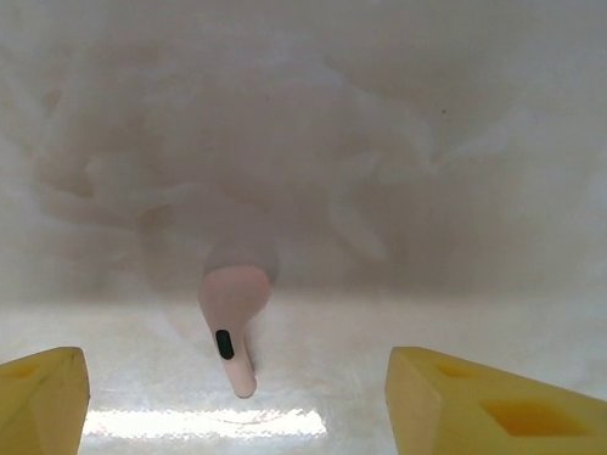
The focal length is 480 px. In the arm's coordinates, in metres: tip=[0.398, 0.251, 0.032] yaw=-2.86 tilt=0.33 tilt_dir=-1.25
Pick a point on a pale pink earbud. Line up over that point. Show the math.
Pale pink earbud: pixel (235, 324)
Going straight down, the gripper lands at: (238, 348)
Gap right in the image: about -0.001 m
Gap up in the image: about 0.003 m
Image right, in the arm's axes = (cos(yaw), sin(yaw)) = (cos(-2.86), sin(-2.86)) = (-0.961, -0.278)
Image up, in the arm's axes = (-sin(yaw), cos(yaw)) = (0.278, -0.961)
Move = gap right * image right + gap up * image up = -0.001 * (-0.961, -0.278) + 0.003 * (0.278, -0.961) = (0.002, -0.003) m
Target = tip + move = (0.398, 0.251) + (0.002, -0.003) = (0.400, 0.248) m
Length of the move = sqrt(0.002^2 + (-0.003)^2) = 0.004 m
Lined up before the move (within 0.02 m)? 0.004 < 0.02, so yes
